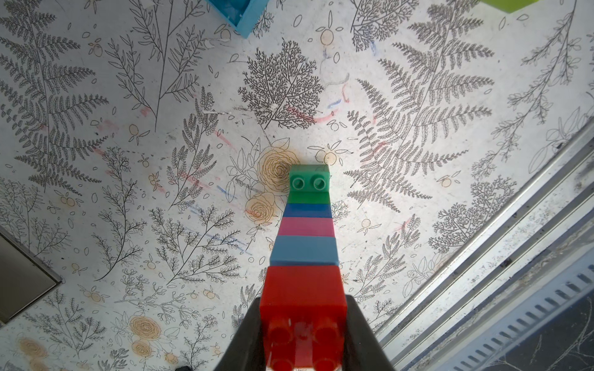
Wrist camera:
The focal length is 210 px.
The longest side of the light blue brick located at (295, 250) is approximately thirty millimetres.
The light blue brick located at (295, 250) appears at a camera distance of ninety-eight millimetres.
